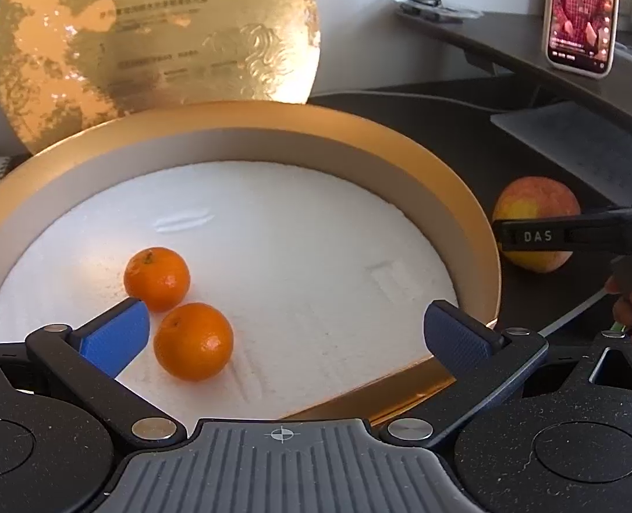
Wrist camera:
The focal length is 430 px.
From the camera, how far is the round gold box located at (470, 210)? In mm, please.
From the lens, the round gold box located at (470, 210) is about 274 millimetres away.
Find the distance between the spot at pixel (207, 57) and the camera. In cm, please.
The camera is separated from the spot at pixel (207, 57) by 40.1 centimetres.
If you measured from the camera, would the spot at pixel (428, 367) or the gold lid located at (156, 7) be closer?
In the comparison between the spot at pixel (428, 367) and the gold lid located at (156, 7), the closer to the camera is the spot at pixel (428, 367).
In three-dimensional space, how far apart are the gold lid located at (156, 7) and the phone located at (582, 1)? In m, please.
Measured in 3D, the distance from the gold lid located at (156, 7) to the phone located at (582, 1) is 0.440 metres.
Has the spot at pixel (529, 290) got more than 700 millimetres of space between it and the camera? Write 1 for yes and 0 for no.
0
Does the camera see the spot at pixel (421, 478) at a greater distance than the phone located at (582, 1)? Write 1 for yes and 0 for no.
0
